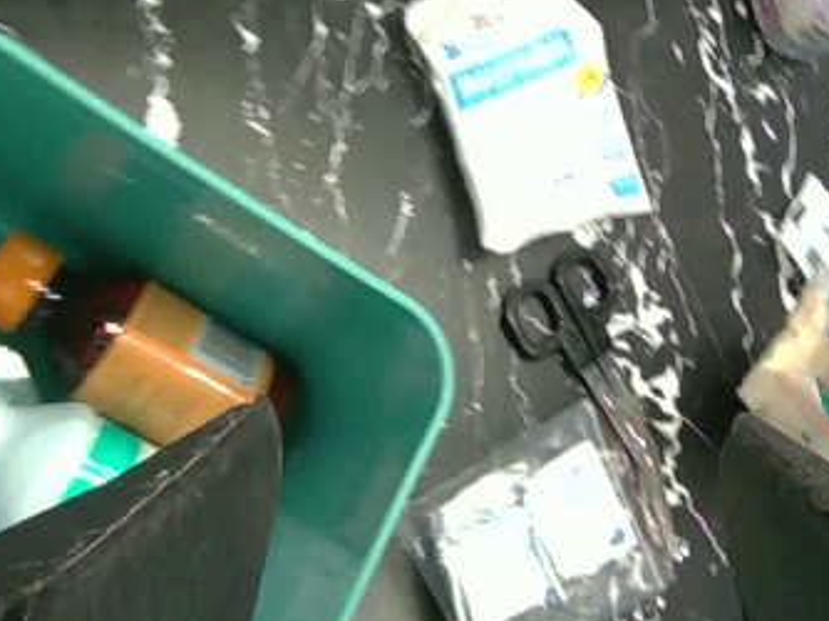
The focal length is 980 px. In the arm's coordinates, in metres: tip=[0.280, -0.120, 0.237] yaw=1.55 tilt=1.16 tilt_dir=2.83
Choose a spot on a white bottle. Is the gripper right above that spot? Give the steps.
White bottle: at (18, 458)
Where the gripper would land: (148, 466)
Offset right in the picture ≈ -0.045 m
Offset up in the picture ≈ 0.000 m
Picture right, in the arm's axes = (cos(yaw), sin(yaw)) = (cos(1.55), sin(1.55)) = (0.021, 1.000)
Picture up, in the arm's axes = (-sin(yaw), cos(yaw)) = (-1.000, 0.021)
Move = offset right × picture right + offset up × picture up = -0.045 × (0.021, 1.000) + 0.000 × (-1.000, 0.021) = (-0.001, -0.045) m
Goal = tip + move = (0.280, -0.120) + (-0.001, -0.045) = (0.279, -0.165) m
Distance to move = √((-0.001)² + (-0.045)²) = 0.045 m
Lined up (within 0.02 m)? 0.045 ≥ 0.02, so no
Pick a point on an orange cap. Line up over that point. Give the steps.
Orange cap: at (23, 262)
Where the gripper would land: (148, 466)
Offset right in the picture ≈ -0.049 m
Offset up in the picture ≈ 0.057 m
Picture right, in the arm's axes = (cos(yaw), sin(yaw)) = (cos(1.55), sin(1.55)) = (0.021, 1.000)
Picture up, in the arm's axes = (-sin(yaw), cos(yaw)) = (-1.000, 0.021)
Move = offset right × picture right + offset up × picture up = -0.049 × (0.021, 1.000) + 0.057 × (-1.000, 0.021) = (-0.058, -0.048) m
Goal = tip + move = (0.280, -0.120) + (-0.058, -0.048) = (0.222, -0.168) m
Distance to move = √((-0.058)² + (-0.048)²) = 0.075 m
Lined up before the move (within 0.02 m)? 0.075 ≥ 0.02, so no
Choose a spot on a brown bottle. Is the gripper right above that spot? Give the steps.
Brown bottle: at (145, 358)
Where the gripper would land: (148, 466)
Offset right in the picture ≈ -0.014 m
Offset up in the picture ≈ 0.030 m
Picture right, in the arm's axes = (cos(yaw), sin(yaw)) = (cos(1.55), sin(1.55)) = (0.021, 1.000)
Picture up, in the arm's axes = (-sin(yaw), cos(yaw)) = (-1.000, 0.021)
Move = offset right × picture right + offset up × picture up = -0.014 × (0.021, 1.000) + 0.030 × (-1.000, 0.021) = (-0.030, -0.013) m
Goal = tip + move = (0.280, -0.120) + (-0.030, -0.013) = (0.250, -0.133) m
Distance to move = √((-0.030)² + (-0.013)²) = 0.033 m
Lined up (within 0.02 m)? 0.033 ≥ 0.02, so no
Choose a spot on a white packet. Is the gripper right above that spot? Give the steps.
White packet: at (515, 60)
Where the gripper would land: (148, 466)
Offset right in the picture ≈ 0.134 m
Offset up in the picture ≈ 0.174 m
Picture right, in the arm's axes = (cos(yaw), sin(yaw)) = (cos(1.55), sin(1.55)) = (0.021, 1.000)
Picture up, in the arm's axes = (-sin(yaw), cos(yaw)) = (-1.000, 0.021)
Move = offset right × picture right + offset up × picture up = 0.134 × (0.021, 1.000) + 0.174 × (-1.000, 0.021) = (-0.171, 0.138) m
Goal = tip + move = (0.280, -0.120) + (-0.171, 0.138) = (0.109, 0.018) m
Distance to move = √((-0.171)² + 0.138²) = 0.220 m
Lined up (within 0.02 m)? 0.220 ≥ 0.02, so no
